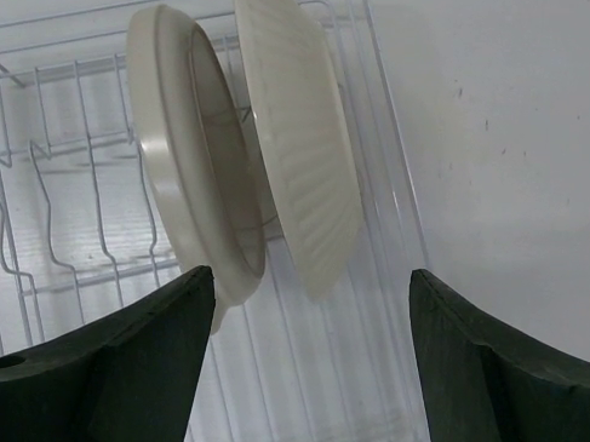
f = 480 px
Comparing the point at (x=510, y=205) and the smooth-backed plate located at (x=190, y=161), the smaller distance from the camera belongs to the smooth-backed plate located at (x=190, y=161).
Along the camera's viewing axis, the ribbed-backed plate located at (x=299, y=137) is 8.2 inches out.
The estimated depth of the point at (x=539, y=16) from the camera is 16.7 inches.
From the look of it, the point at (x=59, y=190) is 15.8 inches from the camera.
